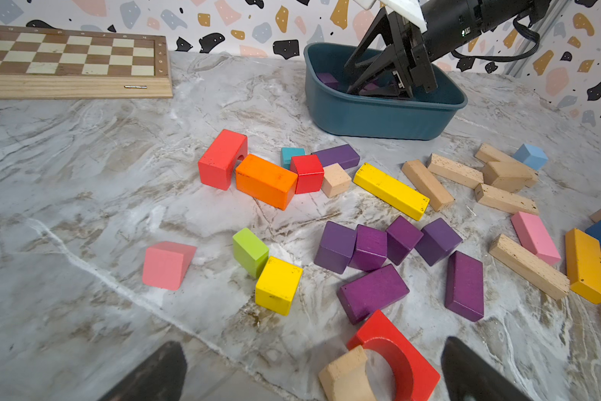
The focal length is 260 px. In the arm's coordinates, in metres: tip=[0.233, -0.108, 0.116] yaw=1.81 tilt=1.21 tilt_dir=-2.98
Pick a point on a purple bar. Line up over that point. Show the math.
Purple bar: at (380, 288)
Where the gripper would land: (282, 399)
Error right in the image ≈ 0.078 m
Error up in the image ≈ 0.074 m
Image right, in the arm's axes = (cos(yaw), sin(yaw)) = (cos(1.81), sin(1.81)) = (-0.237, 0.972)
Image up, in the arm's axes = (-sin(yaw), cos(yaw)) = (-0.972, -0.237)
Move = error right * image right + error up * image up = 0.078 * (-0.237, 0.972) + 0.074 * (-0.972, -0.237) = (-0.090, 0.058) m
New position = tip + move = (0.233, -0.108) + (-0.090, 0.058) = (0.143, -0.050) m
Length of the move = sqrt((-0.090)^2 + 0.058^2) = 0.107 m
Lined up already (within 0.02 m)? 0.107 >= 0.02, so no
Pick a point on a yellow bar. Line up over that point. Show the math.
Yellow bar: at (385, 186)
Where the gripper would land: (282, 399)
Error right in the image ≈ 0.108 m
Error up in the image ≈ 0.198 m
Image right, in the arm's axes = (cos(yaw), sin(yaw)) = (cos(1.81), sin(1.81)) = (-0.237, 0.972)
Image up, in the arm's axes = (-sin(yaw), cos(yaw)) = (-0.972, -0.237)
Move = error right * image right + error up * image up = 0.108 * (-0.237, 0.972) + 0.198 * (-0.972, -0.237) = (-0.218, 0.058) m
New position = tip + move = (0.233, -0.108) + (-0.218, 0.058) = (0.015, -0.050) m
Length of the move = sqrt((-0.218)^2 + 0.058^2) = 0.226 m
Lined up already (within 0.02 m)? 0.226 >= 0.02, so no
